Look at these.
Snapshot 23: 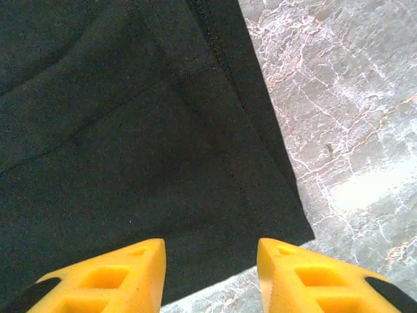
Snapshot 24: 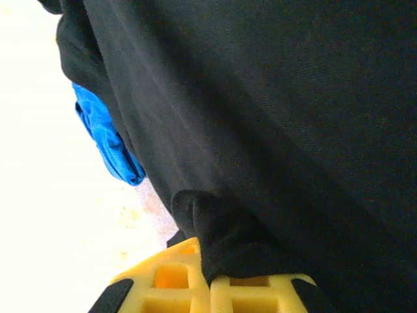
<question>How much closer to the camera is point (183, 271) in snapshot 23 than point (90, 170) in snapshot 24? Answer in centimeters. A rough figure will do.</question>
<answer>42 cm.</answer>
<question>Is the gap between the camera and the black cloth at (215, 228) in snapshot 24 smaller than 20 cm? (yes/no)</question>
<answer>Yes.</answer>
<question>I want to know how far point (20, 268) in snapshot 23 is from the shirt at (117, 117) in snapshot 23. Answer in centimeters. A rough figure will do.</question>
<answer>About 10 cm.</answer>
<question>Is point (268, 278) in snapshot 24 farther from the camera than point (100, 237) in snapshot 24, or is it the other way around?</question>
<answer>Point (100, 237) in snapshot 24.</answer>
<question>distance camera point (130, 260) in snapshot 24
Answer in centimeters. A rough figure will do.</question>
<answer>About 60 cm.</answer>
